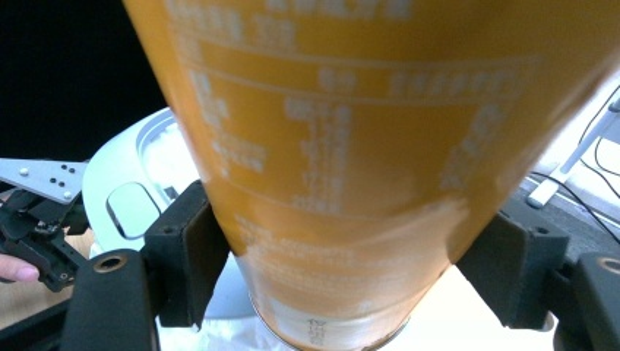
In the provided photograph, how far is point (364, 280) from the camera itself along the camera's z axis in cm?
6.5

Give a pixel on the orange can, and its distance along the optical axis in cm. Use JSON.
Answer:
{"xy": [351, 160], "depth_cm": 4.2}

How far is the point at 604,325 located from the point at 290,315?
0.204 feet

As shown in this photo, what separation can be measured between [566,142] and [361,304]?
2.318 m

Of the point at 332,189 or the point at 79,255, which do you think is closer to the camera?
the point at 332,189

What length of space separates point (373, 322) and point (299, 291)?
2.4 cm

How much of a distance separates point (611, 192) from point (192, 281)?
2.120m

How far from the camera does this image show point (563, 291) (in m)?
0.066

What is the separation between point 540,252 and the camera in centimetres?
6.8

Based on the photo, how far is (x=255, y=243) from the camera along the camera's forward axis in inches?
2.54

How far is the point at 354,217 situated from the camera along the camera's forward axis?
0.165 feet

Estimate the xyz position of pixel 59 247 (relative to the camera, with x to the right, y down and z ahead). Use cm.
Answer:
(-24.1, 7.0, 30.4)

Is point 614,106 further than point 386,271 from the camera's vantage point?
Yes

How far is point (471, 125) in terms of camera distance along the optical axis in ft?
0.127

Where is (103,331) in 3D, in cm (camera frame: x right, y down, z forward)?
(-3.2, 2.4, 4.9)

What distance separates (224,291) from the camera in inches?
6.02

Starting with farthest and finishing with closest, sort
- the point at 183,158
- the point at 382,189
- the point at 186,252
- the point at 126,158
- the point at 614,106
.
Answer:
the point at 614,106, the point at 183,158, the point at 126,158, the point at 186,252, the point at 382,189

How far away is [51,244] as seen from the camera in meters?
0.302
